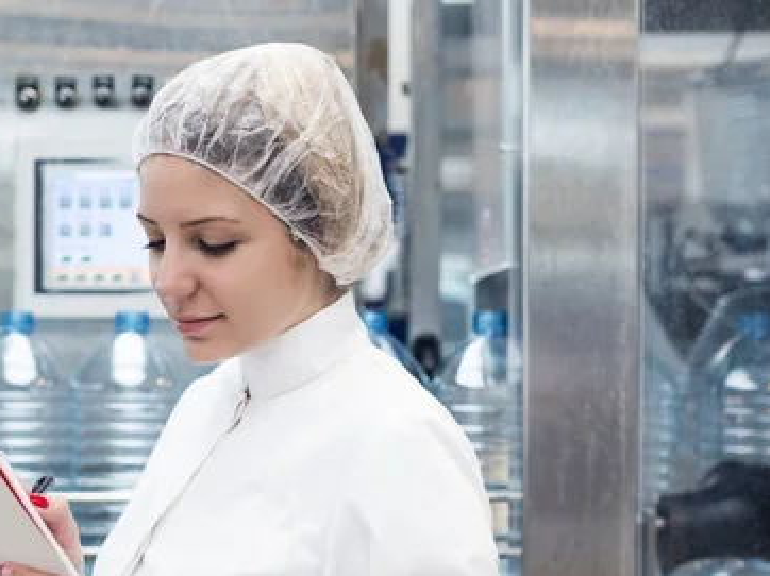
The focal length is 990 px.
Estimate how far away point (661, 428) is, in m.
1.707
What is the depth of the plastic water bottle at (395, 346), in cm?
201.6
